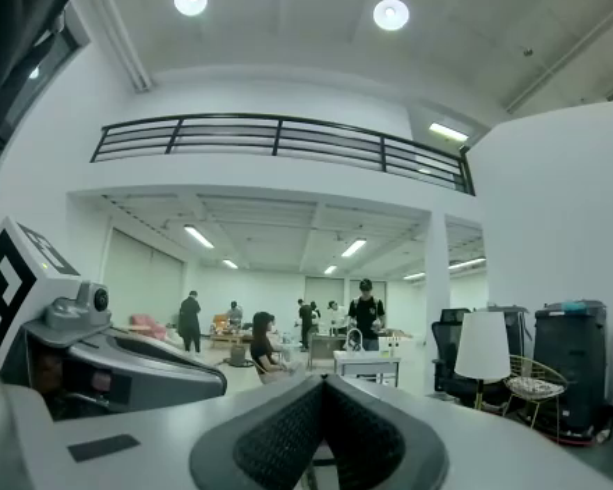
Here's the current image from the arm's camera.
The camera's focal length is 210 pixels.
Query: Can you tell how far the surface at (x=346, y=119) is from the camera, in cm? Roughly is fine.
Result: ~325 cm
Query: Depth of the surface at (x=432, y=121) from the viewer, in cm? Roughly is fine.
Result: ~453 cm
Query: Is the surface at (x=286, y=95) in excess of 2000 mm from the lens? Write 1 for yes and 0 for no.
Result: 1
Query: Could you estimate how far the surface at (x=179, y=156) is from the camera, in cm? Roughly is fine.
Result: ~247 cm
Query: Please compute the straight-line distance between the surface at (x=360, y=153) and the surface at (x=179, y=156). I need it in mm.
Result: ~2438 mm
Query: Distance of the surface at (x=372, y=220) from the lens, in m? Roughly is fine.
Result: ~3.54 m
